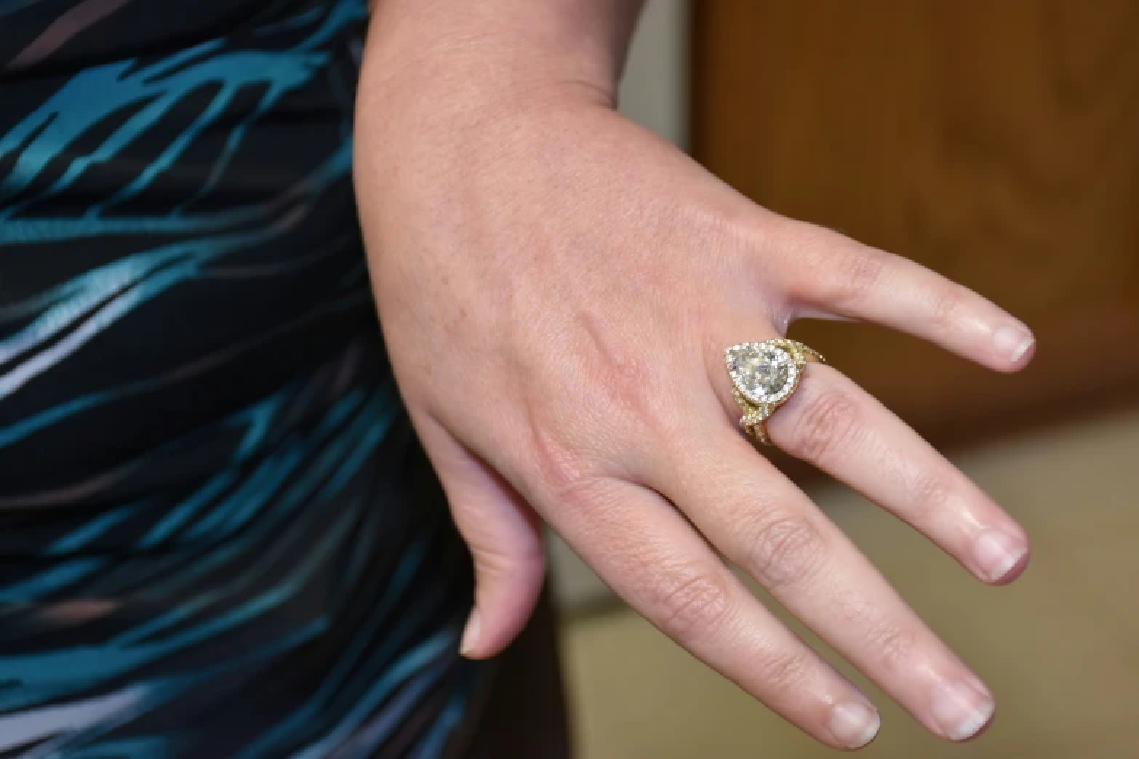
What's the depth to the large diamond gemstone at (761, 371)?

27.2 cm

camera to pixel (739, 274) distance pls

28.3 cm

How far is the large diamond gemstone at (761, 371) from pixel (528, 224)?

6.1 cm

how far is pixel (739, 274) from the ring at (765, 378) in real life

2.4 cm

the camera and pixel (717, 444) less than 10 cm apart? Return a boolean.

False

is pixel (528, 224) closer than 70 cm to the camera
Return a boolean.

True

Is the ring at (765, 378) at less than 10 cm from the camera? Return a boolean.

False

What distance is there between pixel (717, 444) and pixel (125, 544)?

13.0 cm

